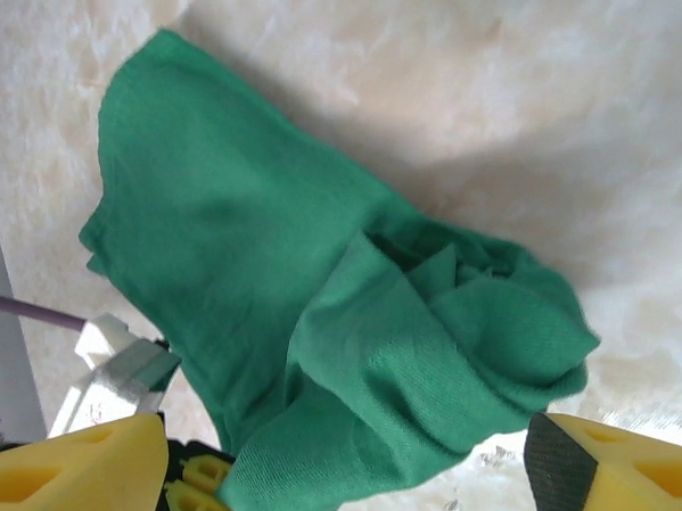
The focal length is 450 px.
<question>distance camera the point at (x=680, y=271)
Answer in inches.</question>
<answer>Maybe 7.3 in.</answer>
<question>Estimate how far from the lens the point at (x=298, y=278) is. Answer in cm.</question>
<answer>Estimated at 29.6 cm.</answer>
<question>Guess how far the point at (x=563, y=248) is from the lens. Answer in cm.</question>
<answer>Maybe 21.0 cm.</answer>
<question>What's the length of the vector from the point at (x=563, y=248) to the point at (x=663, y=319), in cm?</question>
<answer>5.1 cm</answer>
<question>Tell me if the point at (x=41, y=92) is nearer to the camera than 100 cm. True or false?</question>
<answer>true</answer>
